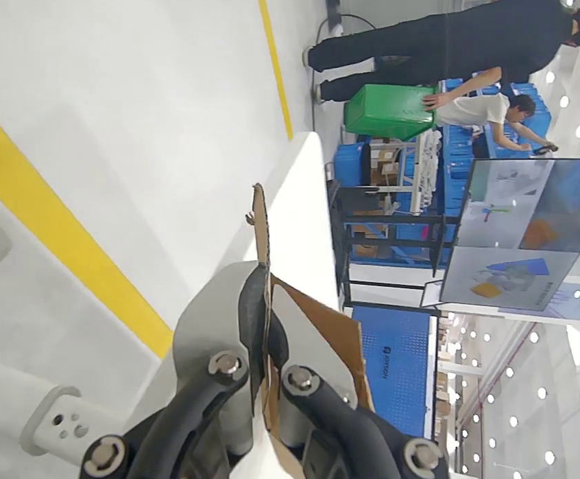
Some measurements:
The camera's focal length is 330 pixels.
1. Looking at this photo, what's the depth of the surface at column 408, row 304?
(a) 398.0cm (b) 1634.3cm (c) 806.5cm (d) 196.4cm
(a)
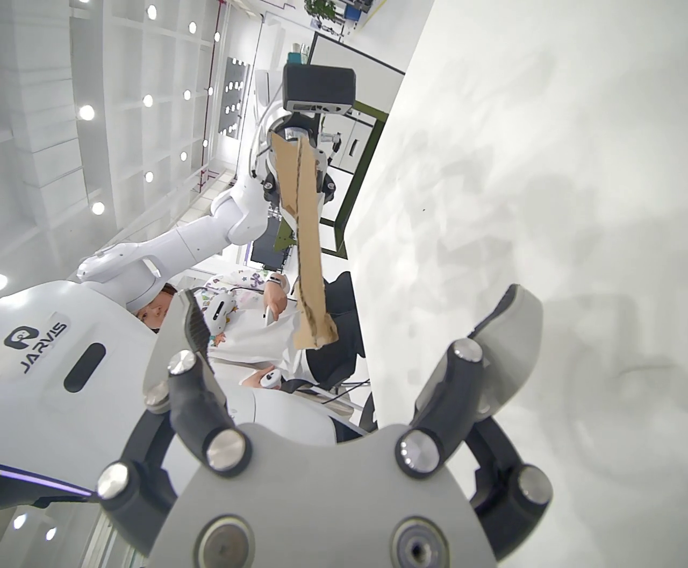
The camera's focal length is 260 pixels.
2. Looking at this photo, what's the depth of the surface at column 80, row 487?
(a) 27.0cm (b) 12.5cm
(a)
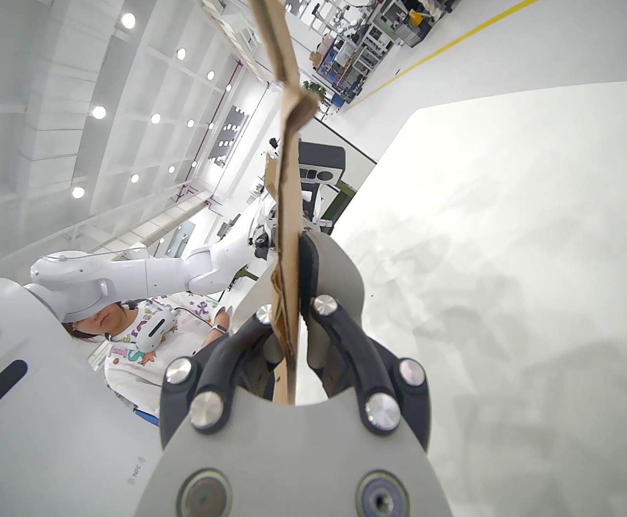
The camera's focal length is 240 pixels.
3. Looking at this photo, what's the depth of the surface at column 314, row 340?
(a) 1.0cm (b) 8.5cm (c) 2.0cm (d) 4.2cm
(b)
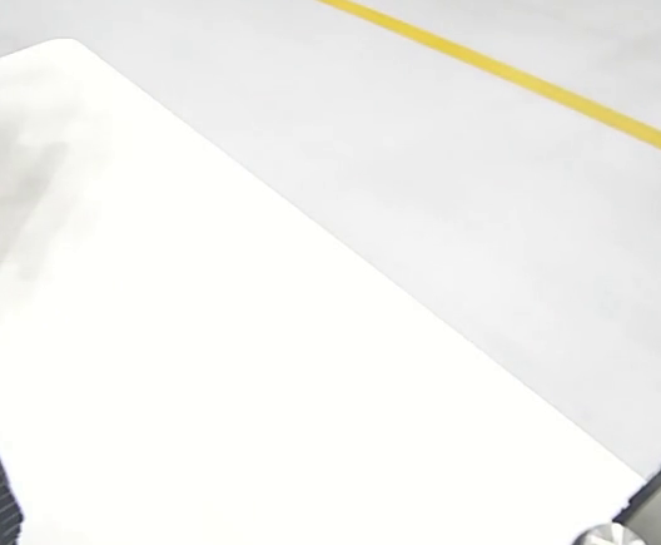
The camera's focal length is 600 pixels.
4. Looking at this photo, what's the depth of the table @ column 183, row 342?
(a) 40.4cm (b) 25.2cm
(a)
